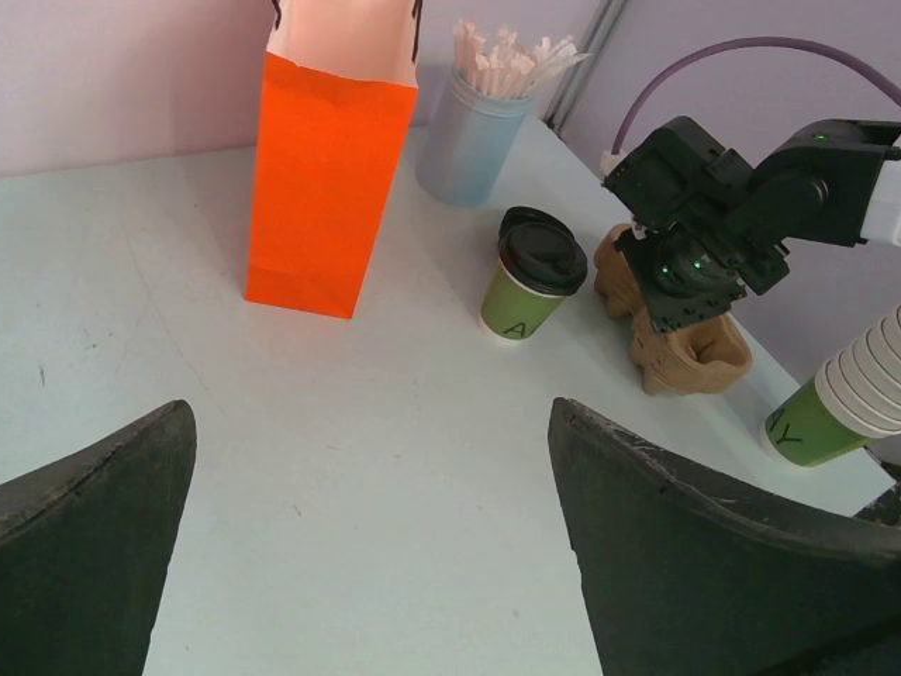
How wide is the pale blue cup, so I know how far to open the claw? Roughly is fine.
4 in
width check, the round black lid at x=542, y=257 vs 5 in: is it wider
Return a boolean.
false
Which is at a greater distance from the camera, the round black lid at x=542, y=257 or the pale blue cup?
the pale blue cup
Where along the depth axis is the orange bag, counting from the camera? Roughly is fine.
19 in
